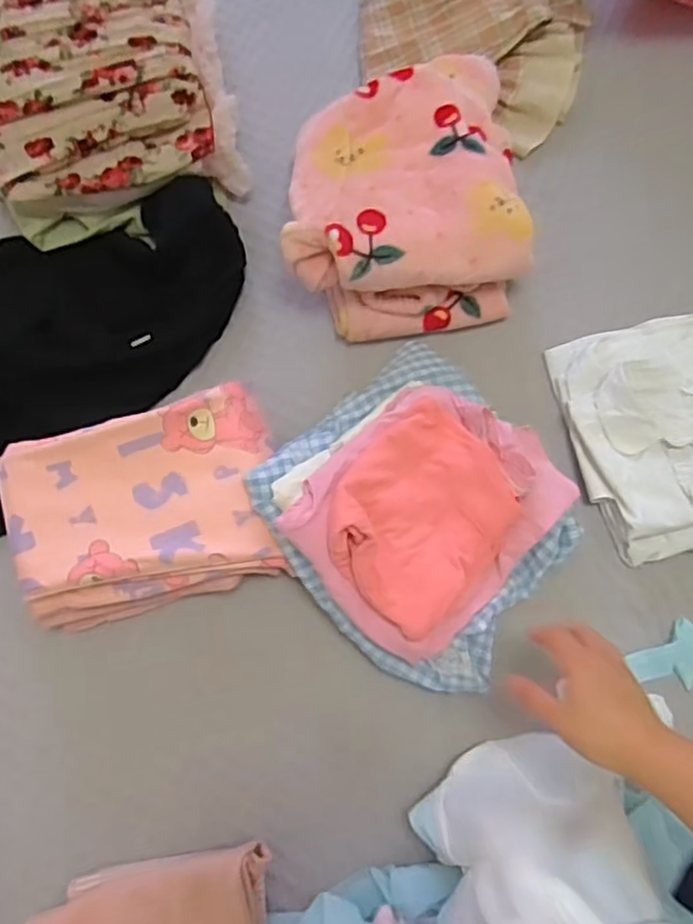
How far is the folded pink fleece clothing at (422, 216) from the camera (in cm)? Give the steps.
Edge pixels: (407, 66), (405, 336)
Actual size ≈ 31.0 cm
Apparent size = √((407 - 405)² + (336 - 66)²) = 270 px
Focal length ≈ 670 px
Depth = focal length · actual size / apparent size = 670 · 31.0 / 270 = 76.9 cm
